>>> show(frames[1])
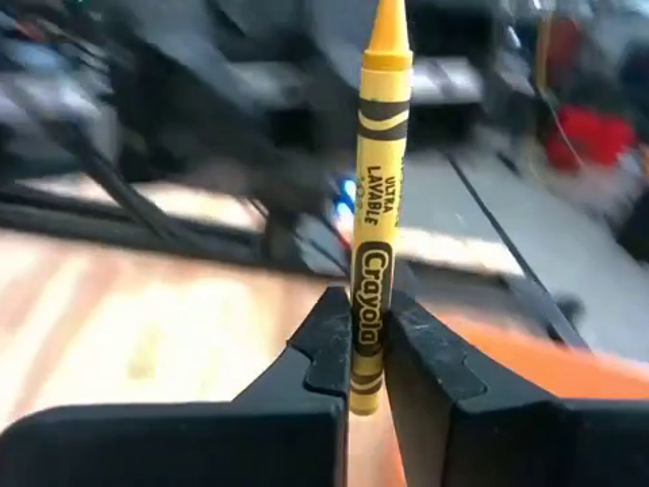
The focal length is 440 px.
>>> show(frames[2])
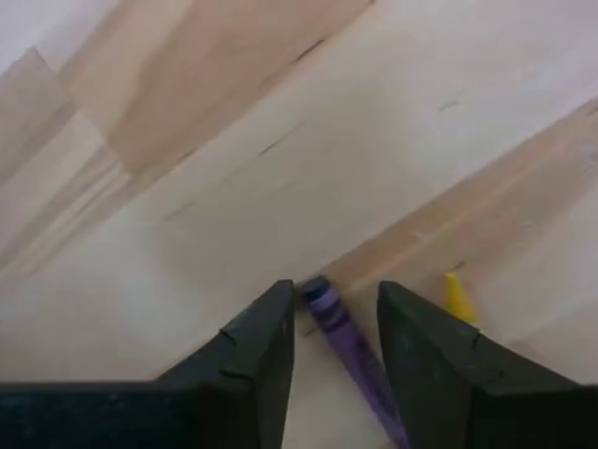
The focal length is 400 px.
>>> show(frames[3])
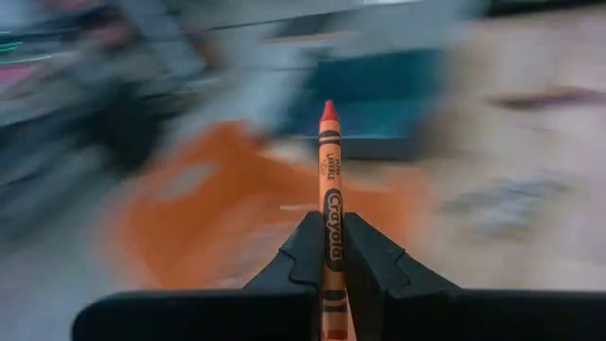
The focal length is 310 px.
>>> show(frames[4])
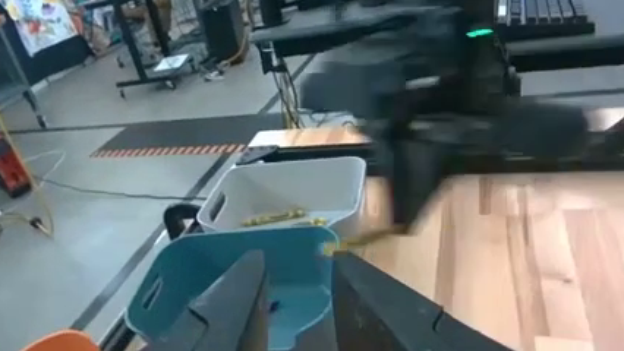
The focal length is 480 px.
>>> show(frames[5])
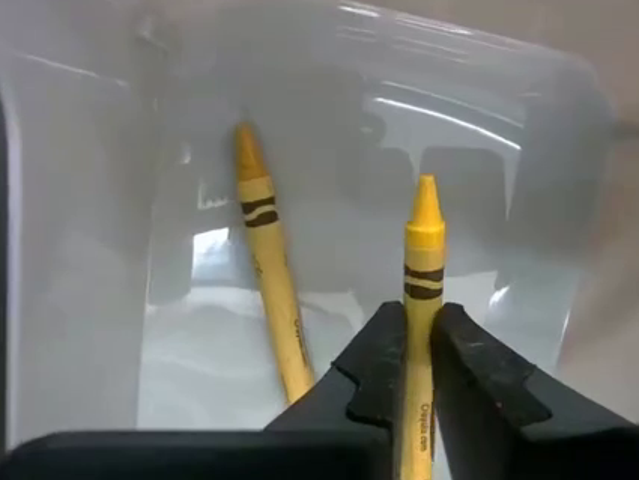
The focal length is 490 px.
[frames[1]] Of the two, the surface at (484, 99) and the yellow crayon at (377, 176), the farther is the surface at (484, 99).
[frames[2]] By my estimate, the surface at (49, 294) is 0.4 ft from the camera.
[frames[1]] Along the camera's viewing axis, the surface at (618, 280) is 8.5 ft out.
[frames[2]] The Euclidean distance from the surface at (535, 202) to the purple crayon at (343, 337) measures 0.2 ft.
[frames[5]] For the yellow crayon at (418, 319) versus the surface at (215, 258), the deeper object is the surface at (215, 258).
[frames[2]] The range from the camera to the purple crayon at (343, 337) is 0.3 ft.
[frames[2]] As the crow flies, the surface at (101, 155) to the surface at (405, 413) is 0.3 ft.
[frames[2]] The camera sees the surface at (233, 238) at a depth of 0.3 ft.
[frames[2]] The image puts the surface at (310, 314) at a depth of 0.4 ft.
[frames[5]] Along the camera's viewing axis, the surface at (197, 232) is 0.4 ft out.
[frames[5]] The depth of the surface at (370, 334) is 0.3 ft.
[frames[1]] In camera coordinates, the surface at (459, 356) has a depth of 0.2 ft.
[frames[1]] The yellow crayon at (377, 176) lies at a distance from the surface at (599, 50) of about 14.4 ft.
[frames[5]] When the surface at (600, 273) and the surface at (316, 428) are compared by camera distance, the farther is the surface at (600, 273).
